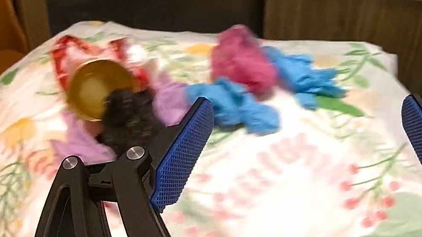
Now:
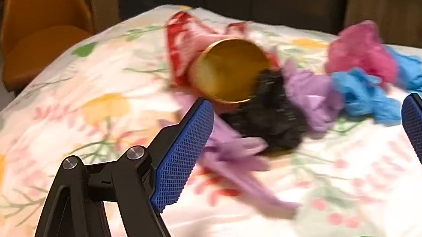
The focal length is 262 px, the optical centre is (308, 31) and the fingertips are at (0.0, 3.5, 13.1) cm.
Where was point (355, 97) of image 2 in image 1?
[219, 108]
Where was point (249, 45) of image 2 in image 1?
[113, 64]
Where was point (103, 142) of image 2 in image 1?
[17, 163]
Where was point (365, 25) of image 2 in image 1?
[237, 30]
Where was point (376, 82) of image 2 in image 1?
[243, 91]
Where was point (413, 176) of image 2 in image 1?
[281, 190]
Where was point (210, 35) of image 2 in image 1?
[84, 57]
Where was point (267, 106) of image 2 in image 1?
[111, 125]
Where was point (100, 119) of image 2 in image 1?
[16, 142]
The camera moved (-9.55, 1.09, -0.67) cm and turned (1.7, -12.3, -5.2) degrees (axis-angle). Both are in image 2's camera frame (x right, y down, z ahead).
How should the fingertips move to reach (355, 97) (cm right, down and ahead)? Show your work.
Match in image 1: (219, 108)
Lens distortion: too large to triangulate
Estimated depth ≈ 28.0 cm
Right of the camera ≈ 5.2 cm
Down from the camera ≈ 7.3 cm
Offset = (right, down, depth) - fingertips = (5.2, 7.3, 28.0) - (0.0, 3.5, 13.1) = (5.2, 3.8, 14.9) cm
Between the fingers? no
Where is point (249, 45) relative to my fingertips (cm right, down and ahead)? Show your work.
Match in image 1: (113, 64)
Lens distortion: too large to triangulate
Estimated depth ≈ 25.3 cm
Right of the camera = (x - centre x) * depth / focal length = (249 - 308) * 25.3 / 262 = -5.7 cm
Down from the camera = (y - centre y) * depth / focal length = (45 - 31) * 25.3 / 262 = 1.4 cm
Offset = (right, down, depth) - fingertips = (-5.7, 1.4, 25.3) - (0.0, 3.5, 13.1) = (-5.7, -2.1, 12.2) cm
Between the fingers? no
